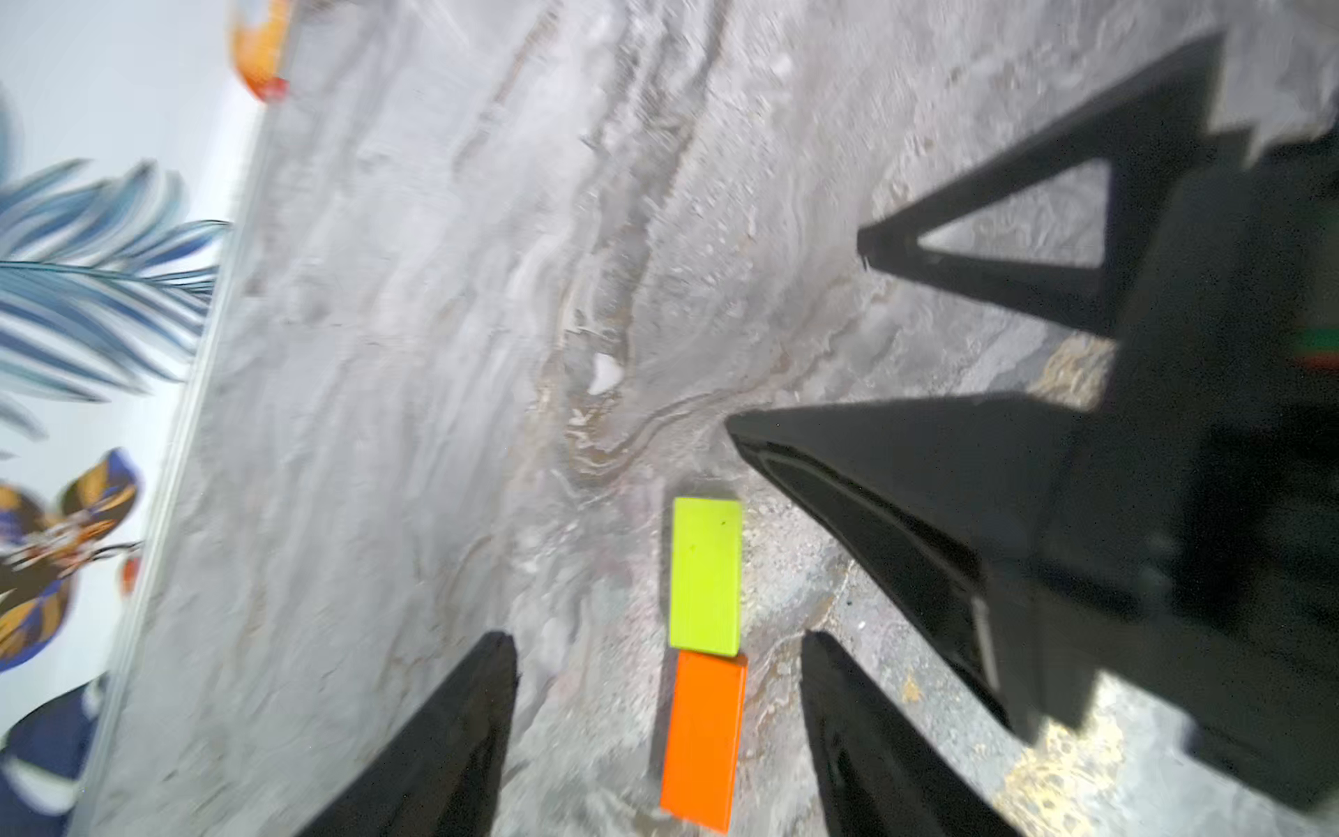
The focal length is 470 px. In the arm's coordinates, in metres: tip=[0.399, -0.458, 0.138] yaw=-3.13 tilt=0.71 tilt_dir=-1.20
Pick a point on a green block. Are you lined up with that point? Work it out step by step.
Green block: pixel (706, 577)
Spot straight below the gripper: (734, 571)
Gap right in the picture: about -0.013 m
Gap up in the picture: about -0.003 m
Picture right, in the arm's axes = (cos(yaw), sin(yaw)) = (cos(-3.13), sin(-3.13)) = (-1.000, -0.012)
Picture up, in the arm's axes = (-sin(yaw), cos(yaw)) = (0.012, -1.000)
Move = gap right * picture right + gap up * picture up = -0.013 * (-1.000, -0.012) + (-0.003) * (0.012, -1.000) = (0.013, 0.003) m
Target = tip + move = (0.399, -0.458) + (0.013, 0.003) = (0.412, -0.455) m
Length of the move = sqrt(0.013^2 + 0.003^2) = 0.013 m
Lined up (within 0.02 m)? 0.013 < 0.02, so yes
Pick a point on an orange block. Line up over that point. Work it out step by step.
Orange block: pixel (702, 741)
Spot straight below the gripper: (734, 571)
Gap right in the picture: about -0.016 m
Gap up in the picture: about -0.064 m
Picture right, in the arm's axes = (cos(yaw), sin(yaw)) = (cos(-3.13), sin(-3.13)) = (-1.000, -0.012)
Picture up, in the arm's axes = (-sin(yaw), cos(yaw)) = (0.012, -1.000)
Move = gap right * picture right + gap up * picture up = -0.016 * (-1.000, -0.012) + (-0.064) * (0.012, -1.000) = (0.015, 0.064) m
Target = tip + move = (0.399, -0.458) + (0.015, 0.064) = (0.414, -0.394) m
Length of the move = sqrt(0.015^2 + 0.064^2) = 0.066 m
Already lined up (within 0.02 m)? 0.066 >= 0.02, so no
